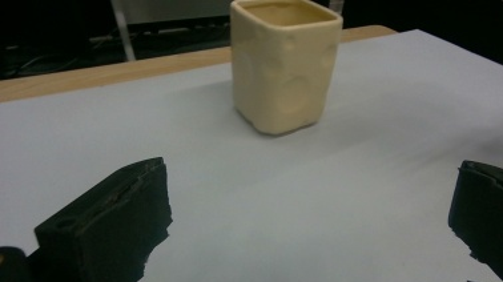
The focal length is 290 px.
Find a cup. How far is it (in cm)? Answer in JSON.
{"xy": [285, 29], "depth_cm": 22.1}
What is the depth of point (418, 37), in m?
0.568
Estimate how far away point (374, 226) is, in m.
0.227
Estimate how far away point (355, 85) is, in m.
0.396
